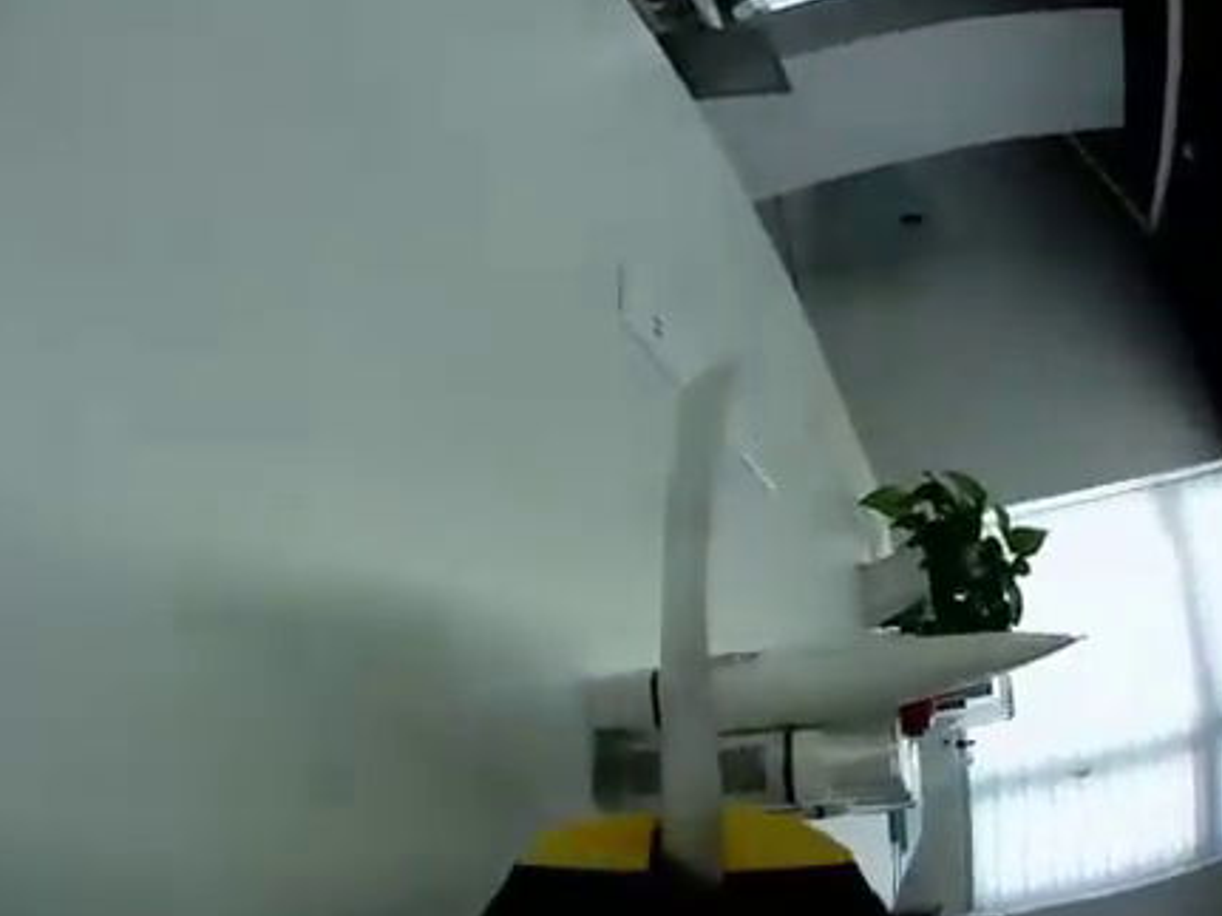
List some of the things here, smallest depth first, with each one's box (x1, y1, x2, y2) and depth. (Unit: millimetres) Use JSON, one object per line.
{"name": "white pointed rocket model", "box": [587, 632, 1077, 732], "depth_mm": 183}
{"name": "green potted plant", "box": [862, 471, 1046, 635], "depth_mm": 938}

